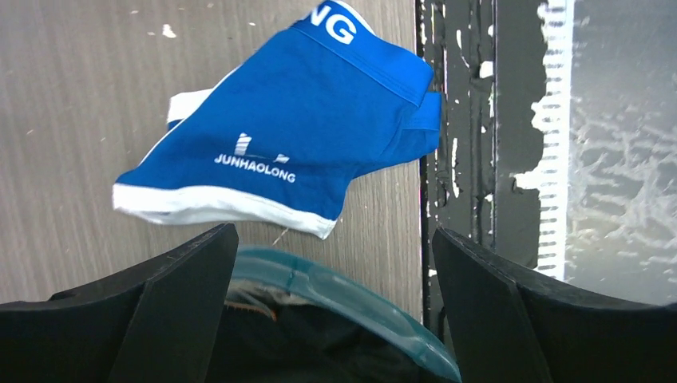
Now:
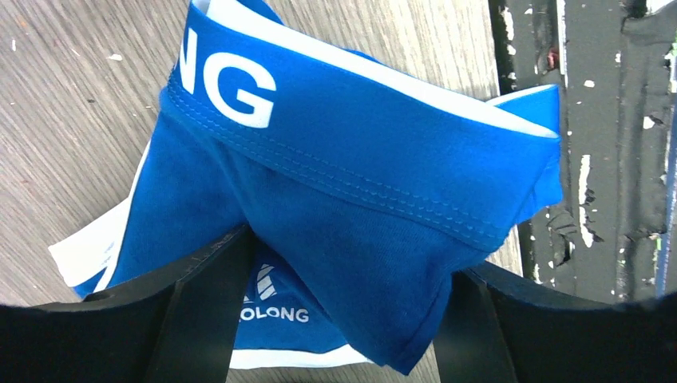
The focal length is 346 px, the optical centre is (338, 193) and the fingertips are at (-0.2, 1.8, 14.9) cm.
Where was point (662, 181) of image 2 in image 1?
[491, 164]
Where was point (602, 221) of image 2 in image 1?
[464, 182]
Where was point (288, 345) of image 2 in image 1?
[277, 199]
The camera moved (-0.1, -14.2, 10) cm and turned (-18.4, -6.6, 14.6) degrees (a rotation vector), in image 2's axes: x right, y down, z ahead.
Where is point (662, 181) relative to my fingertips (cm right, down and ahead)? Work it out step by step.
Match in image 1: (491, 164)
Lens distortion: small
With the camera's turn undone = (491, 164) rotated by (18.4, 6.6, -14.6) degrees = (531, -12)
Shift in y = -12 - 181 = -193 px
Pixels from centre = -12 - 193 = -205 px
Depth = (focal length × move down - pixels from centre × move ahead) / shift = (346 × (-14.2) - (-205) × 10) / (-193) = (-4913.2 - (-2050)) / (-193) = -2863.2 / (-193) = 14.8 cm
Right of the camera = (x - centre x) × depth / focal length = (662 - 338) × 14.8 / 346 = 13.9 cm
Down from the camera = (y - centre y) × depth / focal length = (181 - 193) × 14.8 / 346 = -0.5 cm
From the fingertips = (right, down, depth) - fingertips = (13.9, -0.5, 14.8) - (-0.2, 1.8, 14.9) = (14.1, -2.3, -0.1) cm
Between the fingers? no
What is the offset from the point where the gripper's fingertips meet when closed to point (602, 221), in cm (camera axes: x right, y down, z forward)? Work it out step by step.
Match in image 1: (464, 182)
Lens distortion: small
With the camera's turn undone = (464, 182) rotated by (18.4, 6.6, -14.6) degrees = (501, 20)
Shift in y = 20 - 221 = -201 px
Pixels from centre = 20 - 193 = -173 px
Depth = (focal length × move down - pixels from centre × move ahead) / shift = (346 × (-14.2) - (-173) × 10) / (-201) = (-4913.2 - (-1730)) / (-201) = -3183.2 / (-201) = 15.8 cm
Right of the camera = (x - centre x) × depth / focal length = (602 - 338) × 15.8 / 346 = 12.1 cm
Down from the camera = (y - centre y) × depth / focal length = (221 - 193) × 15.8 / 346 = 1.3 cm
From the fingertips = (right, down, depth) - fingertips = (12.1, 1.3, 15.8) - (-0.2, 1.8, 14.9) = (12.3, -0.5, 0.9) cm
Between the fingers? no
